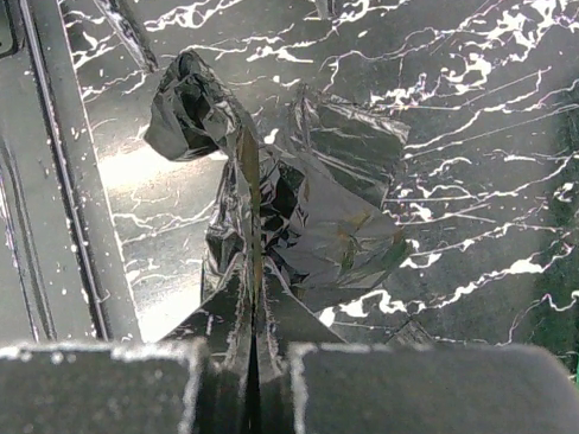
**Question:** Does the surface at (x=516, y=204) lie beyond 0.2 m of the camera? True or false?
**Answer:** True.

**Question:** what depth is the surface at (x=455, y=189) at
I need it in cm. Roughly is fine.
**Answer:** 44

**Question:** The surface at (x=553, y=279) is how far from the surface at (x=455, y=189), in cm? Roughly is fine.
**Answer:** 12

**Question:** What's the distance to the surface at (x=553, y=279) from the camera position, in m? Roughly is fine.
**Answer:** 0.43

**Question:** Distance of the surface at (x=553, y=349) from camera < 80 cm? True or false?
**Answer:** True.

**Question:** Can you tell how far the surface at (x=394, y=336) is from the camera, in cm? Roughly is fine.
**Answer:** 43

